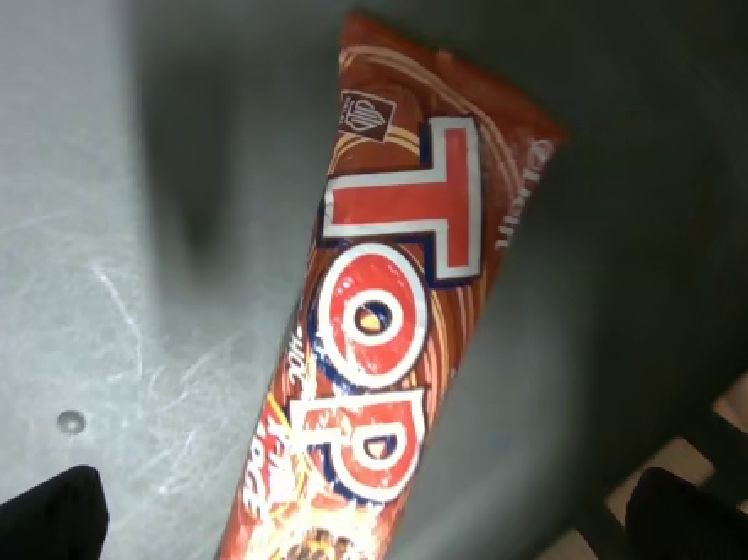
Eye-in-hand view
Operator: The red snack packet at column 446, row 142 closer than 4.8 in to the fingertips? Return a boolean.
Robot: True
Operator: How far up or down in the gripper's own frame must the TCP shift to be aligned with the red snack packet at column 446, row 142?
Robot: Up by 2.1 in
